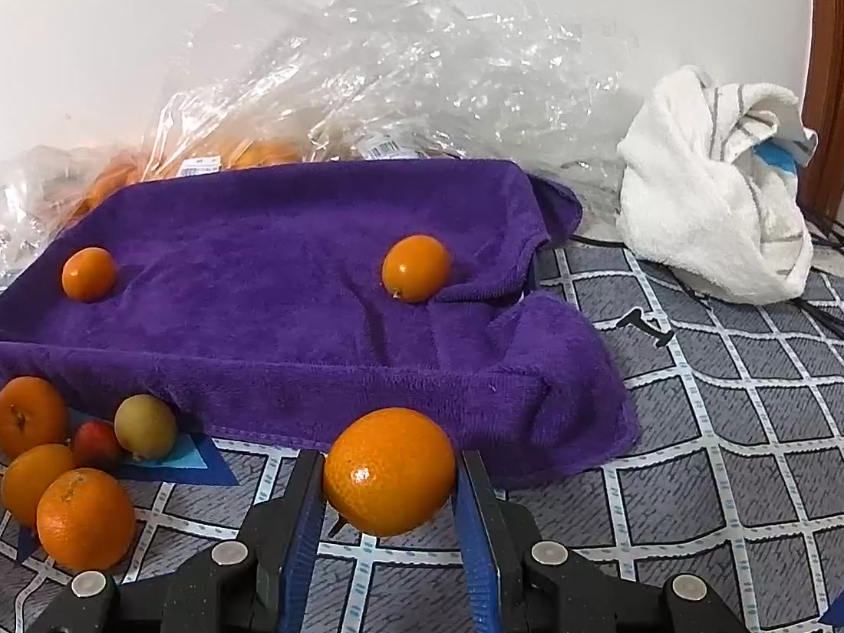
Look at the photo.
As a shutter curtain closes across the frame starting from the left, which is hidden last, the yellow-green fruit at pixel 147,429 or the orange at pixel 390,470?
The orange.
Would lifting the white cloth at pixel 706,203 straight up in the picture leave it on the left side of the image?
No.
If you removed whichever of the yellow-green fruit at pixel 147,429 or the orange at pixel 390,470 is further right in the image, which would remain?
The yellow-green fruit.
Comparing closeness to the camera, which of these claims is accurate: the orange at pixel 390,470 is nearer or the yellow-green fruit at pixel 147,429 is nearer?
The orange is nearer.
